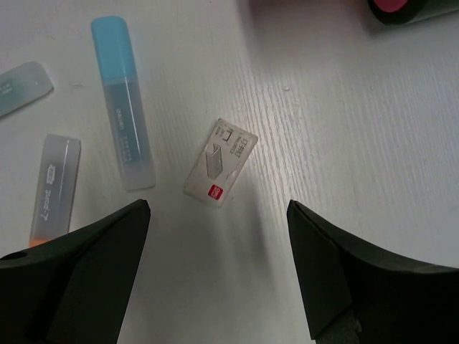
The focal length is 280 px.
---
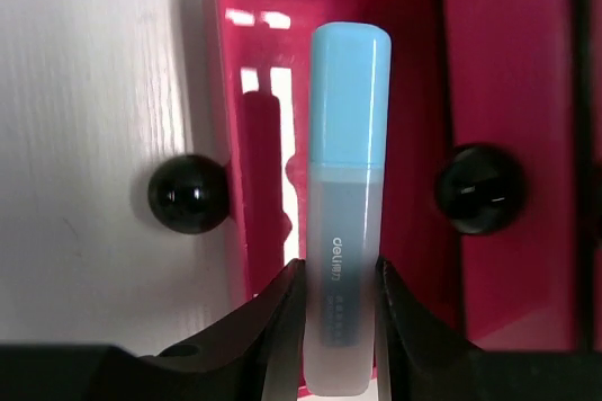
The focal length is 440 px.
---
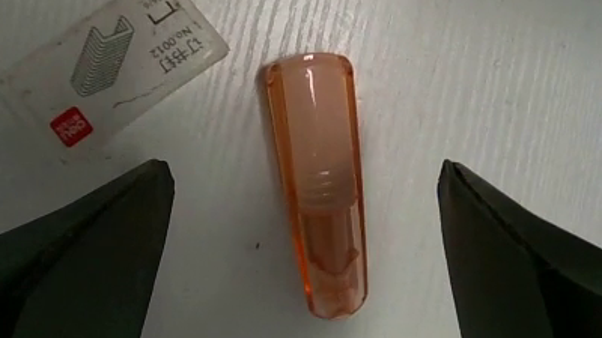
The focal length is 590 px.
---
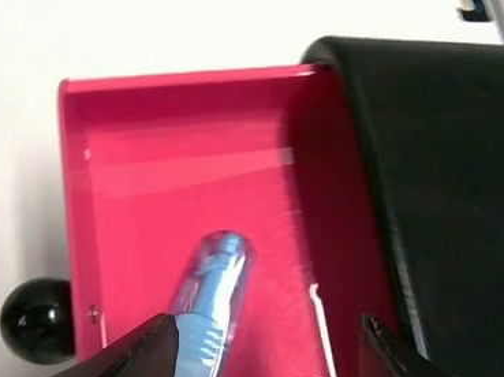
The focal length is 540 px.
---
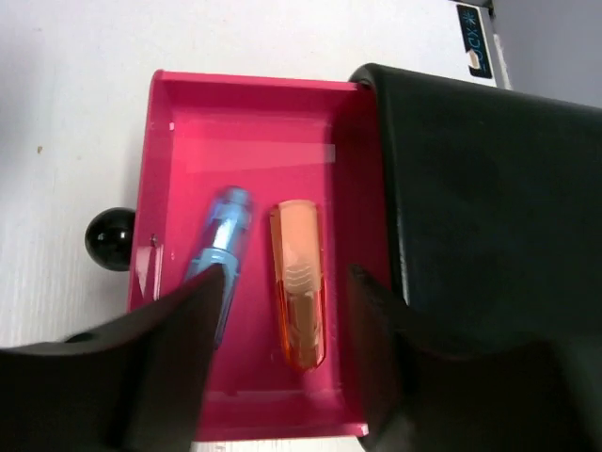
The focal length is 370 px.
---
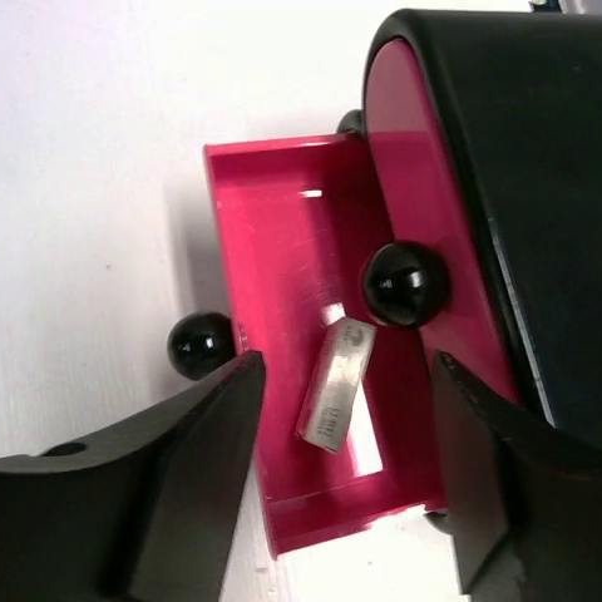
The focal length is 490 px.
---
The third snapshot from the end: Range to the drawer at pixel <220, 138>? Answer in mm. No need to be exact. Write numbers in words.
two hundred thirty millimetres
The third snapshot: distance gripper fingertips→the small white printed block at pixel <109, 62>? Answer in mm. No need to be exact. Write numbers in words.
sixty-one millimetres
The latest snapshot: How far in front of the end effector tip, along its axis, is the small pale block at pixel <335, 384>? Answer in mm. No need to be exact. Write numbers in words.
twenty millimetres
